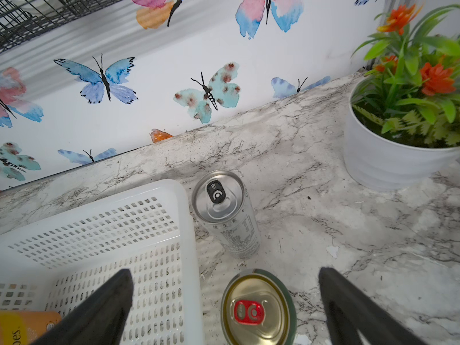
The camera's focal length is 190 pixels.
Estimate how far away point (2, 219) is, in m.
0.47
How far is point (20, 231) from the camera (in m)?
0.28
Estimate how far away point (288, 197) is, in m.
0.32
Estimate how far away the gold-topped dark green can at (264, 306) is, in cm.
15.4
